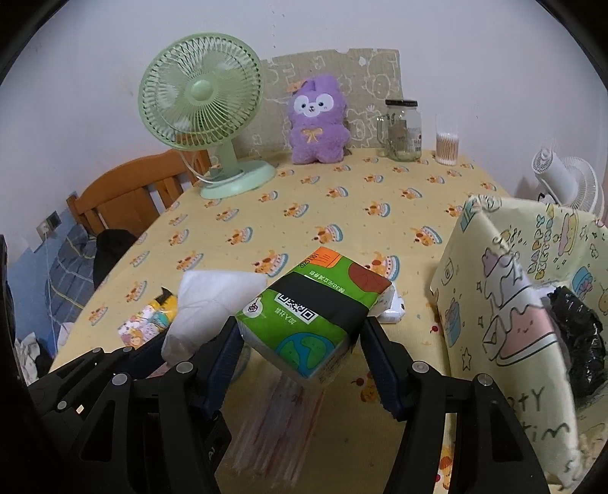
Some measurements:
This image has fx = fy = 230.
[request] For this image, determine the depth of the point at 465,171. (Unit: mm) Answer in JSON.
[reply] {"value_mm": 388}
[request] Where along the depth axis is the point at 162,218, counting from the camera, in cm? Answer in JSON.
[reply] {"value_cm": 42.0}
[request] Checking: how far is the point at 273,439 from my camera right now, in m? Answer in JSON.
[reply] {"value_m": 0.119}
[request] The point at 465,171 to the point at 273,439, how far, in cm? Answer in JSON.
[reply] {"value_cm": 55.4}
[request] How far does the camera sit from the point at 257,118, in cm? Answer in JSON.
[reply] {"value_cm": 53.8}
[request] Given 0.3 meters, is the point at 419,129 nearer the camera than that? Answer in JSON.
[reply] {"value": false}
